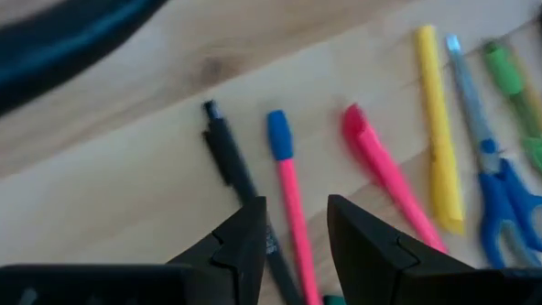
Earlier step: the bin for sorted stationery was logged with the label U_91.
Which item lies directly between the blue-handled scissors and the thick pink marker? A yellow stick-shaped item lies between them.
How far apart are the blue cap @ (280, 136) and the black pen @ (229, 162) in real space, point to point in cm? 2.9 cm
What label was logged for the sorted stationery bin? The bin was logged with the label U_91.
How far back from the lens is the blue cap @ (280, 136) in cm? 15.3 cm
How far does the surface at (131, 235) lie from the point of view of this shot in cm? 14.1 cm
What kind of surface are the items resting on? A light wooden surface
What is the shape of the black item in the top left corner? It is a thick, curved band.
